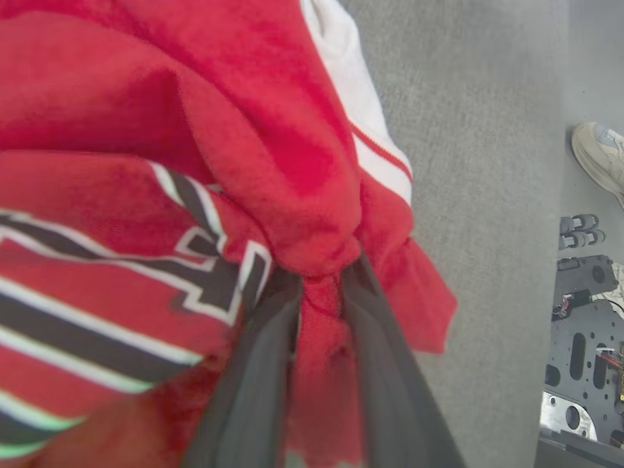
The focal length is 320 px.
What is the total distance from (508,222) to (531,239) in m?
0.02

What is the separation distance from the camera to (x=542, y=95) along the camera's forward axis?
0.519 feet

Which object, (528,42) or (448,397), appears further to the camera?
(528,42)

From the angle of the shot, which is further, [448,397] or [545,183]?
[545,183]

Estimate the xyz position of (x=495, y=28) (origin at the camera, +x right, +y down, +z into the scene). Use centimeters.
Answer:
(9.5, -10.7, 15.2)

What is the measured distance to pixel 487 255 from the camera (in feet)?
0.44

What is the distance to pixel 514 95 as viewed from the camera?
0.15 metres

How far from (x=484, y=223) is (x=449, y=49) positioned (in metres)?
0.08

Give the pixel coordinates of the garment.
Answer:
[118,130]

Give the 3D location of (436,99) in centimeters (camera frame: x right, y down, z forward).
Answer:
(5.5, -5.9, 13.4)

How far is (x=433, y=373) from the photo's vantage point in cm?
12.1

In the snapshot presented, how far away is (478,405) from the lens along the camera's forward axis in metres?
0.13

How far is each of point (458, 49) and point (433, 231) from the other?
0.09 m

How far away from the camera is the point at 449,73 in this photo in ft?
0.45

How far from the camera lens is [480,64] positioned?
14.4 cm

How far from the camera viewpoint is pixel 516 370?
0.441ft

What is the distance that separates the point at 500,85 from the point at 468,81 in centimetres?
2.1
